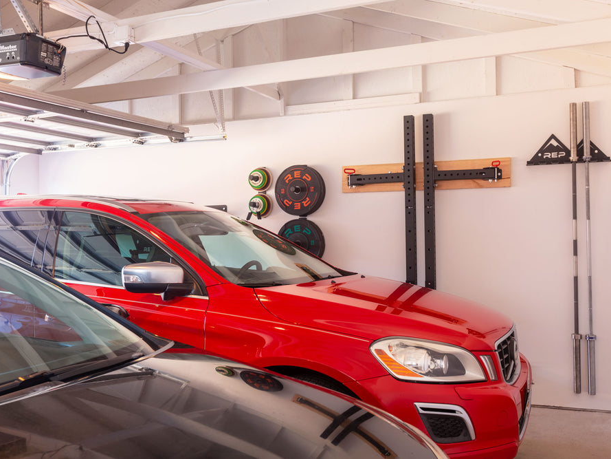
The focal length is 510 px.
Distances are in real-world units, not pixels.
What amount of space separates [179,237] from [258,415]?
1543 mm

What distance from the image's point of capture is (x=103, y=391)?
1314mm

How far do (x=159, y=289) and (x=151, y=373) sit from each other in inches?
36.1

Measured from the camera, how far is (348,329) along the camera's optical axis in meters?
2.13

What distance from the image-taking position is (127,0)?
16.0 ft

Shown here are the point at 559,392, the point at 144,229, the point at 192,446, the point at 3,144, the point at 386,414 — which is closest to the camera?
the point at 192,446

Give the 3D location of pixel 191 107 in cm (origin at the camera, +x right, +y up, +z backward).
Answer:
(-130, 138, -586)

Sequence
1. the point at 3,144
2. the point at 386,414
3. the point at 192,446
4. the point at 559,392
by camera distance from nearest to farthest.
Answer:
the point at 192,446 → the point at 386,414 → the point at 559,392 → the point at 3,144

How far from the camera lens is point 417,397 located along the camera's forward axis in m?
1.97

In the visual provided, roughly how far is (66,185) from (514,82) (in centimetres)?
504

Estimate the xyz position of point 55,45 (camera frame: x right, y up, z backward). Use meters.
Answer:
(-1.57, 1.15, -3.25)

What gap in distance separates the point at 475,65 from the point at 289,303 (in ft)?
11.2

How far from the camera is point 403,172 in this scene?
458 centimetres

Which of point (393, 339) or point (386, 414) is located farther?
point (393, 339)

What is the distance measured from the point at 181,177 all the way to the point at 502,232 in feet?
10.9

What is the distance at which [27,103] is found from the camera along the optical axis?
3.66 meters

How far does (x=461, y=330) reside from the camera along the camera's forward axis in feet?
7.04

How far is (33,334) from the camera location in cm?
158

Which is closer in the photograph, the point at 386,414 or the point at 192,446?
the point at 192,446

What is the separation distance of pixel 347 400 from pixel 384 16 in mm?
4372

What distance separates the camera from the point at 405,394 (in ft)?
6.52

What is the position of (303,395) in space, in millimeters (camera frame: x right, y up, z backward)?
(-6, -482, -1491)

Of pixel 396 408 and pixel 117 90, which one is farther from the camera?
pixel 117 90
